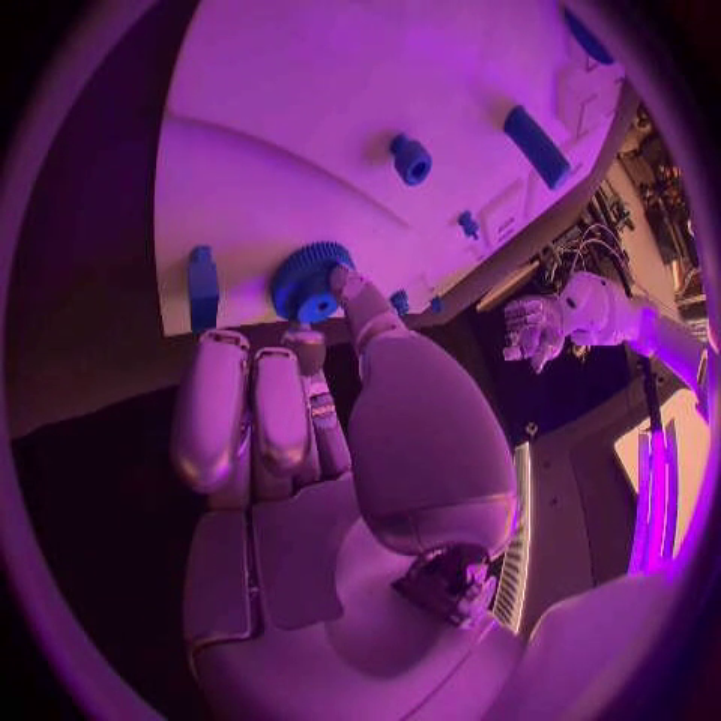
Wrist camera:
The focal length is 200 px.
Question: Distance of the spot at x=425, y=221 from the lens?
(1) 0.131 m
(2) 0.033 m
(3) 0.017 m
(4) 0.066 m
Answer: 1

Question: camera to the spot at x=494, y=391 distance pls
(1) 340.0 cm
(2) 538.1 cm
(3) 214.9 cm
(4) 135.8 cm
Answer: 3

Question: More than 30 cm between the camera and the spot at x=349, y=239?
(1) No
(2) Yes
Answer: 1

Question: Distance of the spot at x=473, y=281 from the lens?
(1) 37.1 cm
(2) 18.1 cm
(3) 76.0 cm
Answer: 1

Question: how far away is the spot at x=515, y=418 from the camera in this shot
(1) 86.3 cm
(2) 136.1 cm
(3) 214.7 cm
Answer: 3

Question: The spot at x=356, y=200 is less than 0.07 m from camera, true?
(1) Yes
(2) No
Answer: 2

